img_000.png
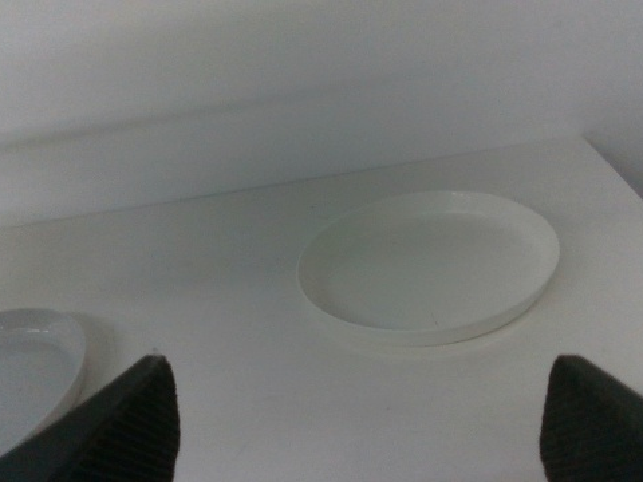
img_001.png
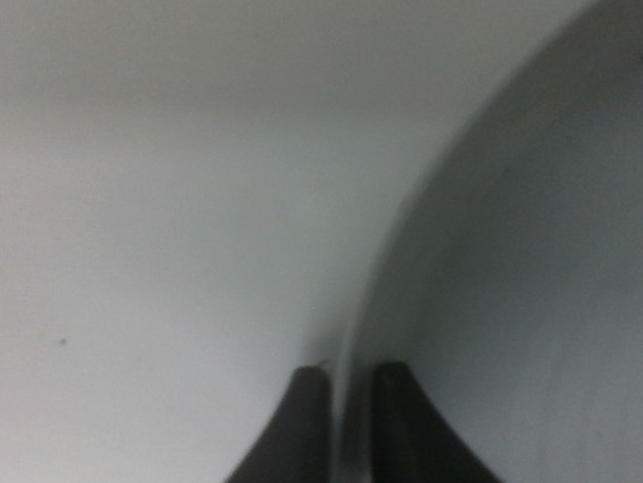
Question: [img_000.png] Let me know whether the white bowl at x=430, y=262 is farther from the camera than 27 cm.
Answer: yes

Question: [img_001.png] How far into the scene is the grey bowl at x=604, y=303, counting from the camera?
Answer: It's 11.8 cm away.

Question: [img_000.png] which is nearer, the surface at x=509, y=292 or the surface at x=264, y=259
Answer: Should be the surface at x=509, y=292.

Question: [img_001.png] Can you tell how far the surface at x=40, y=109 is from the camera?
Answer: It's 10.7 cm away.

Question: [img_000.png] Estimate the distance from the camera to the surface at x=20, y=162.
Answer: I'd estimate 62.9 cm.

